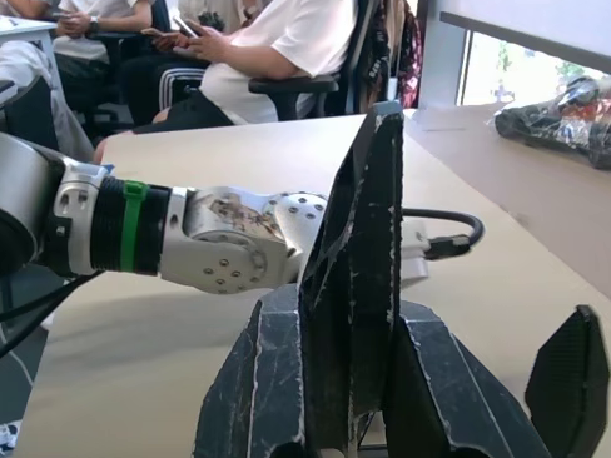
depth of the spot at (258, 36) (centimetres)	122.8
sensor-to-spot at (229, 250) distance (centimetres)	28.4
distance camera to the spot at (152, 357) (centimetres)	30.8
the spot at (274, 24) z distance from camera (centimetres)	120.8
